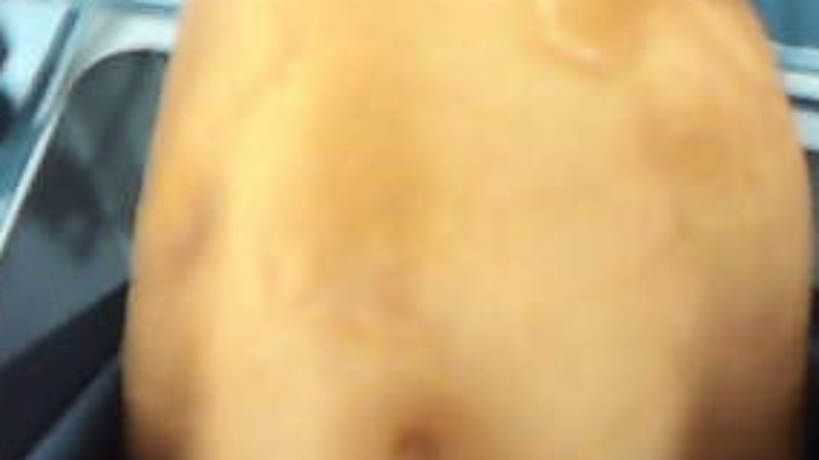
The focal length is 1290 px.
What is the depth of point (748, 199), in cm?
9.5
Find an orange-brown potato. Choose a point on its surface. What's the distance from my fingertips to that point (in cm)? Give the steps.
Where the fingertips would meet: pixel (496, 356), depth ≈ 12.3 cm
Orange-brown potato: pixel (478, 265), depth ≈ 8.3 cm
Forward = object depth - fingertip depth = 8.3 - 12.3 = -4.0 cm
Right of the fingertips ≈ -0.1 cm
Down from the fingertips ≈ -1.5 cm
Distance = √(forward² + right² + down²) = √((-4.0)² + (-0.1)² + (-1.5)²) = 4.3 cm
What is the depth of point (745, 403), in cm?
9.4
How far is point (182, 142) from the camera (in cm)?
9.4
